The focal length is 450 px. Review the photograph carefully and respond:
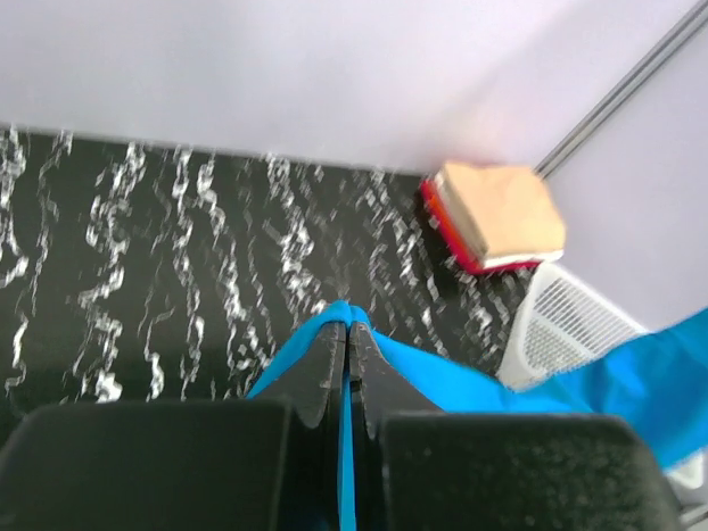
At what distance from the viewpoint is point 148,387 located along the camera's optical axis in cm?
52.4

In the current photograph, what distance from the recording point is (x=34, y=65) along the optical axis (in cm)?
58.0

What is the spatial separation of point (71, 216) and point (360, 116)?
485 millimetres

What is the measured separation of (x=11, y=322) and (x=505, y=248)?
28.93 inches

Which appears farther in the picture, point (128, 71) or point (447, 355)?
point (447, 355)

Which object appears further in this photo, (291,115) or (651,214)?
(651,214)

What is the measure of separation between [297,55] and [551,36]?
1.413 feet

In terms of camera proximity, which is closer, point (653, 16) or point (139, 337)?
point (139, 337)

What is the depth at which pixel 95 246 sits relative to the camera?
59.5cm

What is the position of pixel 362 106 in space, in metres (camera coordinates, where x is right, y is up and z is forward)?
(0.015, 0.278, 0.776)

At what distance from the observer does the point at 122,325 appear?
0.552 metres

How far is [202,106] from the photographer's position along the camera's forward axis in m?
0.696

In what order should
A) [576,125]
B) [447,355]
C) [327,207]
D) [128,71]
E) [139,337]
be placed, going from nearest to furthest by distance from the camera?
[139,337]
[128,71]
[447,355]
[327,207]
[576,125]

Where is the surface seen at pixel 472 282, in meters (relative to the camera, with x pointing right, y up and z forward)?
(0.228, -0.033, 0.853)

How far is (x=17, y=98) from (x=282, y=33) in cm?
37.8

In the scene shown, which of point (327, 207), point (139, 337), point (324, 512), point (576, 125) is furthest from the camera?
point (576, 125)

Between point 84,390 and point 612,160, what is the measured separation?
3.316ft

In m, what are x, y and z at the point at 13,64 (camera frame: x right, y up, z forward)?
(-0.440, 0.260, 0.571)

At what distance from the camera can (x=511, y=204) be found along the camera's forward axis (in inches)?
33.78

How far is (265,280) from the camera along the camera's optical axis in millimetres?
672

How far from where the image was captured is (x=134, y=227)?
0.634 meters

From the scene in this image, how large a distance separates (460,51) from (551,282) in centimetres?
43.8

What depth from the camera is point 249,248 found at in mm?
693
